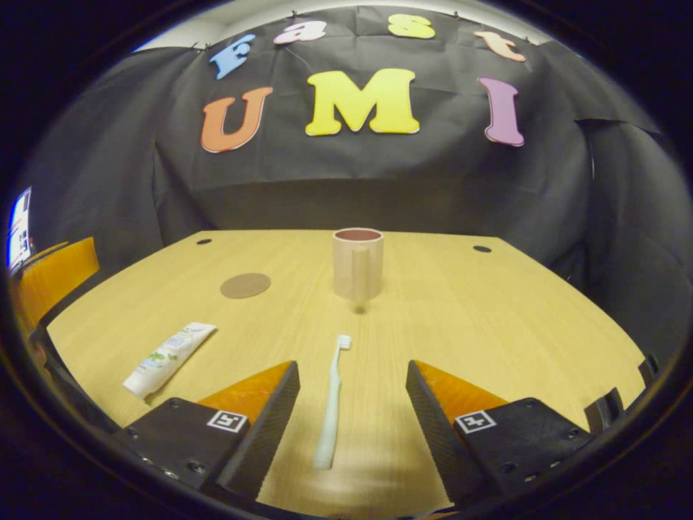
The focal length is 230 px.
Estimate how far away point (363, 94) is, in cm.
52.9
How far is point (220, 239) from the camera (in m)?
0.64
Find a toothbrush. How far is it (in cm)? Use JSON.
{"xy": [330, 425], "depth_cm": 14.5}
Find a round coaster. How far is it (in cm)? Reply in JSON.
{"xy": [243, 286], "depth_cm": 37.0}
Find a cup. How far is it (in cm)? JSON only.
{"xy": [355, 243], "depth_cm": 29.7}
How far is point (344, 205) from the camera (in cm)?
67.4
